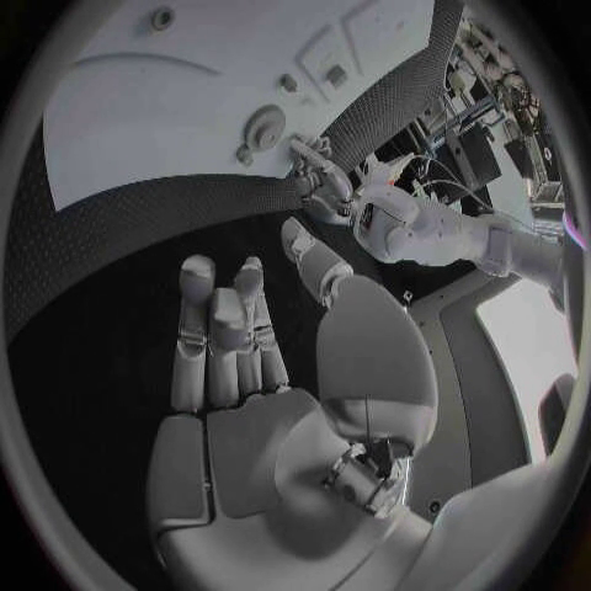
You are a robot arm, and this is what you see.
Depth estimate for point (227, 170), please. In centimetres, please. 21.2 cm
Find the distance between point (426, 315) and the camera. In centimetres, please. 198.2 cm
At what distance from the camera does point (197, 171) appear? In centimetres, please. 17.4 cm
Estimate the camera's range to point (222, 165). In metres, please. 0.196 m
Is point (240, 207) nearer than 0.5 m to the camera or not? Yep
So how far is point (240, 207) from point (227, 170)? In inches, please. 5.3 in
